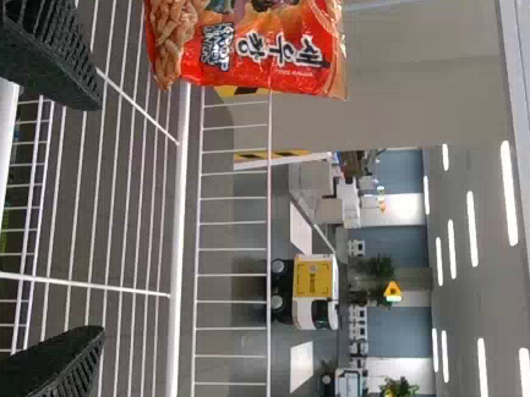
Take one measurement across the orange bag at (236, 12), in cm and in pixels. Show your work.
Actual size: about 19.3 cm
Edges: (147, 12), (340, 12)
Size in pixels = 340 - 147 = 193 px
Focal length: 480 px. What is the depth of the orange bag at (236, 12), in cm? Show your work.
Distance from the camera = focal length * actual size / size in pixels = 480 * 19.3 / 193 = 48.0 cm
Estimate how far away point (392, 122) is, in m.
2.013
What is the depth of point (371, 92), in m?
1.763
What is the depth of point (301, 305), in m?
4.714
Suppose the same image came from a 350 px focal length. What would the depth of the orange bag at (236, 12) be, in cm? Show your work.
Distance from the camera = focal length * actual size / size in pixels = 350 * 19.3 / 193 = 35.0 cm
